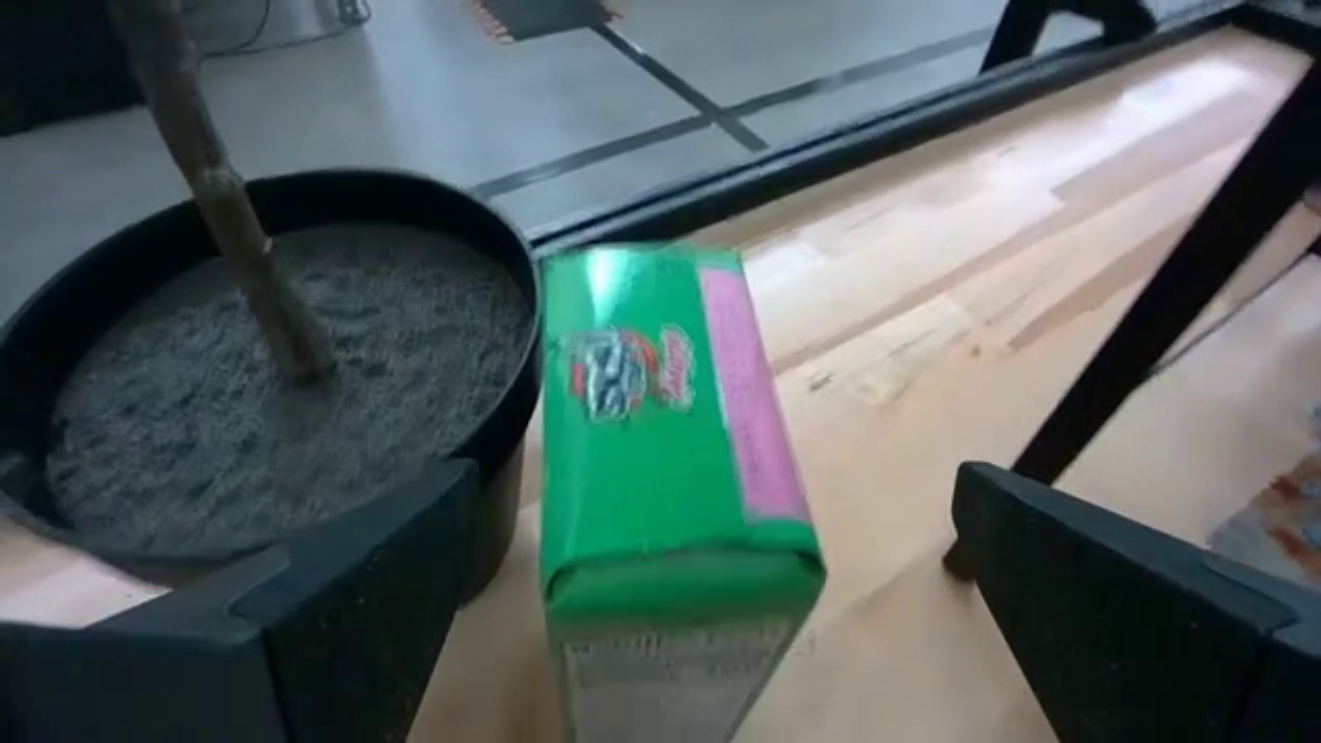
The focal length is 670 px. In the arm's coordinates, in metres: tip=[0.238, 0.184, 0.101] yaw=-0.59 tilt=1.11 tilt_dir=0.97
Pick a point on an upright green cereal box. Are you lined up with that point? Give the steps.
Upright green cereal box: pixel (665, 444)
Where the gripper would land if lowered straight down: (726, 494)
Offset right in the image ≈ -0.010 m
Offset up in the image ≈ -0.001 m
Image right, in the arm's axes = (cos(yaw), sin(yaw)) = (cos(-0.59), sin(-0.59)) = (0.831, -0.556)
Image up, in the arm's axes = (-sin(yaw), cos(yaw)) = (0.556, 0.831)
Move = offset right * image right + offset up * image up = -0.010 * (0.831, -0.556) + (-0.001) * (0.556, 0.831) = (-0.009, 0.005) m
New position = tip + move = (0.238, 0.184) + (-0.009, 0.005) = (0.229, 0.189) m
Distance to move = sqrt((-0.009)^2 + 0.005^2) = 0.010 m
Lined up (within 0.02 m)? 0.010 < 0.02, so yes
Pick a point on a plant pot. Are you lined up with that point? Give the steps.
Plant pot: pixel (248, 351)
Where the gripper would land if lowered straight down: (726, 494)
Offset right in the image ≈ -0.115 m
Offset up in the image ≈ 0.057 m
Image right, in the arm's axes = (cos(yaw), sin(yaw)) = (cos(-0.59), sin(-0.59)) = (0.831, -0.556)
Image up, in the arm's axes = (-sin(yaw), cos(yaw)) = (0.556, 0.831)
Move = offset right * image right + offset up * image up = -0.115 * (0.831, -0.556) + 0.057 * (0.556, 0.831) = (-0.064, 0.111) m
New position = tip + move = (0.238, 0.184) + (-0.064, 0.111) = (0.174, 0.295) m
Distance to move = sqrt((-0.064)^2 + 0.111^2) = 0.128 m
Lined up (within 0.02 m)? 0.128 >= 0.02, so no
